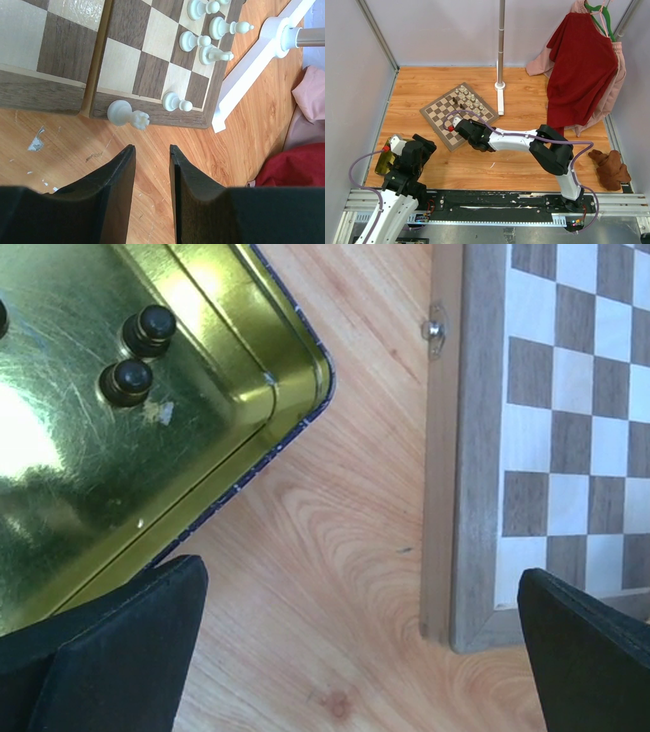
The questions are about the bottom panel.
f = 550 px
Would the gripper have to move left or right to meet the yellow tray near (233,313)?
left

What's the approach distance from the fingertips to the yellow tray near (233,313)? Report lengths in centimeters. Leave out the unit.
9.6

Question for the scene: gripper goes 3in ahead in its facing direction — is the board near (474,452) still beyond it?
Yes

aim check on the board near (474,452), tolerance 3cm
No

